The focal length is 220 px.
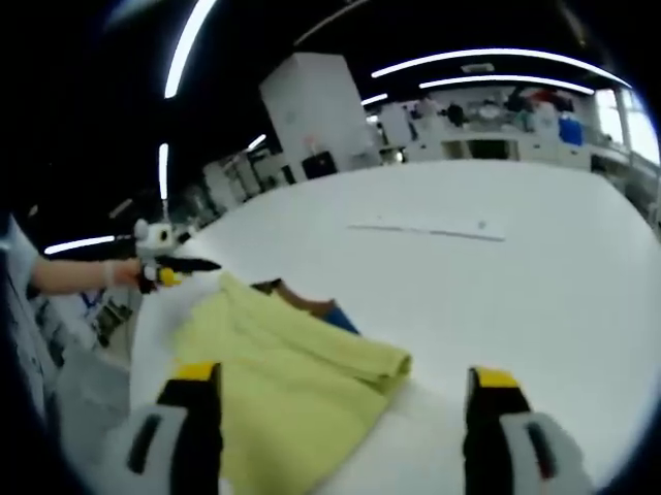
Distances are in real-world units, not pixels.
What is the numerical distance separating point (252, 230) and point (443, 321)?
0.692 m

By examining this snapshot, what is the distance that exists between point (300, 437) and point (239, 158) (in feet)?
19.121

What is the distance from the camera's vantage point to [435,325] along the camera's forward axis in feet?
0.591

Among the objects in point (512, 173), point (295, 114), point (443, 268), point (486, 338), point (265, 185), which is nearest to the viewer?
point (486, 338)

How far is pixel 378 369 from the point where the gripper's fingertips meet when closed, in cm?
4.0

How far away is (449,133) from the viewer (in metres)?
1.735

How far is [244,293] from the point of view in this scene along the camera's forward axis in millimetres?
329

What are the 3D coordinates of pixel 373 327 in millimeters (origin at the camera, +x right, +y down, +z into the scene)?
(32, 61, 205)

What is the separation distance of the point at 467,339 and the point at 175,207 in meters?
5.669

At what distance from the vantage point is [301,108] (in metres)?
2.262

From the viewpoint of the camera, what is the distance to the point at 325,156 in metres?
2.396

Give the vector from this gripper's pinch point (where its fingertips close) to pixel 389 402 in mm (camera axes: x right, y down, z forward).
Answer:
(25, 46, 6)

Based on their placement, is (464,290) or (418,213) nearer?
(464,290)

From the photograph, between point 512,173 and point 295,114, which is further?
point 295,114

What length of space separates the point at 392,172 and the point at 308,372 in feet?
2.631

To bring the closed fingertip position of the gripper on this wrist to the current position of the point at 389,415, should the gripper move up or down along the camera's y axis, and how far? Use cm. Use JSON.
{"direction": "down", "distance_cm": 5.2}

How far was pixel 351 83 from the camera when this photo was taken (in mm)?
2302

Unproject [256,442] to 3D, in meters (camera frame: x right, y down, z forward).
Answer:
(-0.069, 0.146, 0.124)

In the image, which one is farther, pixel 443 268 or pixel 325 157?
pixel 325 157

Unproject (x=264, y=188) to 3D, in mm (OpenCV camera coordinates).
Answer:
(-1944, -2007, 5109)

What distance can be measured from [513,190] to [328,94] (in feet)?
9.206

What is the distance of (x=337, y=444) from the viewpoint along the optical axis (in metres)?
0.113

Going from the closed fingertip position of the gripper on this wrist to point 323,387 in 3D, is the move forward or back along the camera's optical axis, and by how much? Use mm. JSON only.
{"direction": "forward", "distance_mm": 31}

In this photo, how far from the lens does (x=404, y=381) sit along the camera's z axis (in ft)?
0.478

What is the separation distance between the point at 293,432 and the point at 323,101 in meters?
3.022

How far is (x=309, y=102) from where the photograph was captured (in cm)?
217.4

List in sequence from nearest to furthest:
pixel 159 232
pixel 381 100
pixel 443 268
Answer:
pixel 443 268 → pixel 159 232 → pixel 381 100
